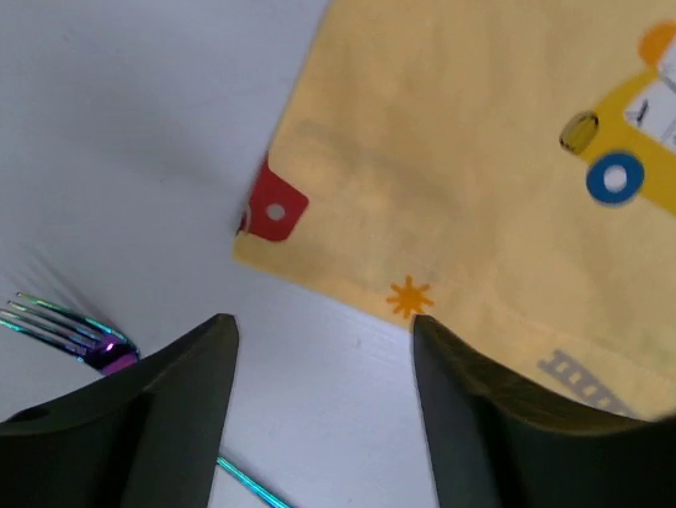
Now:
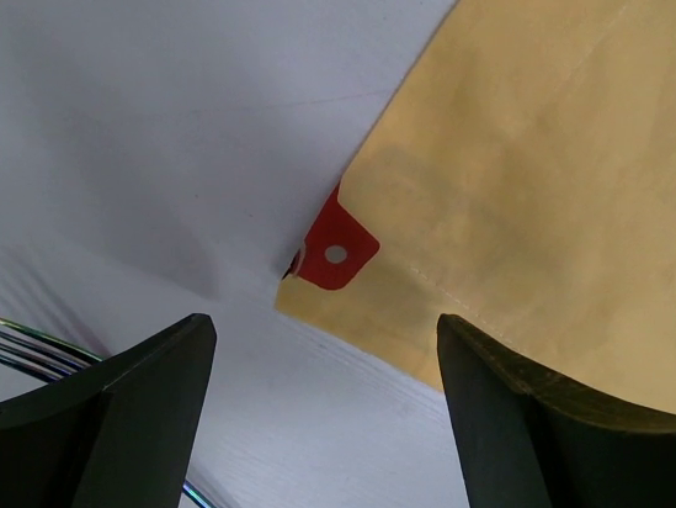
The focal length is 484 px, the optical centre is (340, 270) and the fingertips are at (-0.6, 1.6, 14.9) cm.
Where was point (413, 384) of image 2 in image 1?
[359, 316]
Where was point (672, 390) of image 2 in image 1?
[566, 291]
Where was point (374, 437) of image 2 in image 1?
[337, 369]
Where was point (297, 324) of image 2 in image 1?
[253, 272]
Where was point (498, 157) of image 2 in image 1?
[382, 116]
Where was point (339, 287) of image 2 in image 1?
[283, 239]
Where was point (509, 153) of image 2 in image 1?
[390, 111]
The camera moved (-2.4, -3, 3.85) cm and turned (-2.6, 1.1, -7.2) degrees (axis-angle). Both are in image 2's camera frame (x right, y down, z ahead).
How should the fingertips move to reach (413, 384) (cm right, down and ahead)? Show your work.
Same point in image 1: (359, 316)
Lens distortion: small
With the camera's turn undone = (359, 316) rotated by (2.6, -1.1, 7.2) degrees = (345, 295)
Disparity in y = 295 - 384 = -89 px
Pixels from centre = 295 - 270 = 25 px
Depth = (focal length × move down - pixels from centre × move ahead) / disparity = (484 × (-3) - 25 × 3.85) / (-89) = (-1452 - 96.25) / (-89) = -1548.25 / (-89) = 17.4 cm
Right of the camera = (x - centre x) × depth / focal length = (413 - 340) × 17.4 / 484 = 2.6 cm
Down from the camera = (y - centre y) × depth / focal length = (384 - 270) × 17.4 / 484 = 4.1 cm
From the fingertips = (right, down, depth) - fingertips = (2.6, 4.1, 17.4) - (-0.6, 1.6, 14.9) = (3.2, 2.5, 2.5) cm
Is that point where the fingertips would close? no
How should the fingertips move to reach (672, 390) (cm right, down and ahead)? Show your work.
Same point in image 1: (566, 291)
Lens distortion: small
With the camera's turn undone = (566, 291) rotated by (2.6, -1.1, 7.2) degrees = (551, 296)
Disparity in x = 551 - 672 = -121 px
Pixels from centre = 551 - 340 = 211 px
Depth = (focal length × move right - pixels from centre × move ahead) / disparity = (484 × (-2.4) - 211 × 3.85) / (-121) = (-1161.6 - 812.35) / (-121) = -1973.95 / (-121) = 16.3 cm
Right of the camera ≈ 11.4 cm
Down from the camera ≈ 4.1 cm
From the fingertips = (right, down, depth) - fingertips = (11.4, 4.1, 16.3) - (-0.6, 1.6, 14.9) = (12.0, 2.5, 1.4) cm
Is that point where the fingertips would close? no
